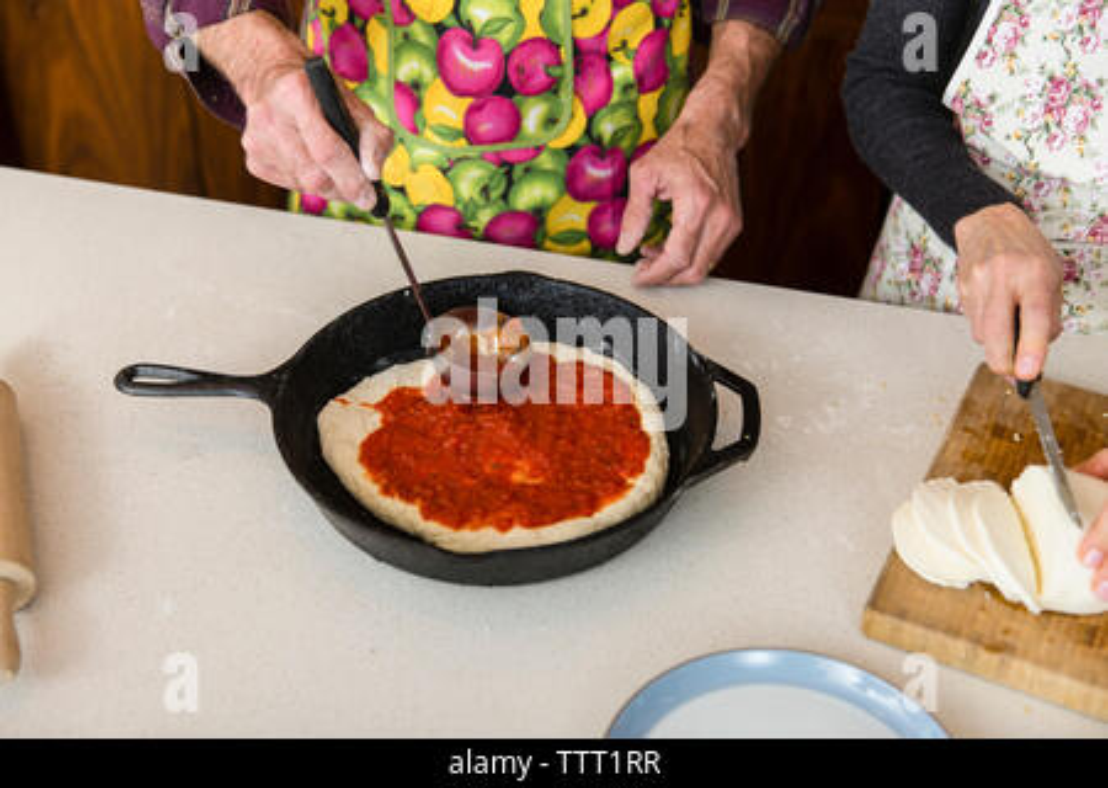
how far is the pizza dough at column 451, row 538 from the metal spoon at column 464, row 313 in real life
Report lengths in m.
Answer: 0.198 m
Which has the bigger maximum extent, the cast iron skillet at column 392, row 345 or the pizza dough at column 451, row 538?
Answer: the cast iron skillet
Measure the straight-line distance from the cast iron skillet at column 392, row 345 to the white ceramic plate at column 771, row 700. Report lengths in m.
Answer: 0.424 m
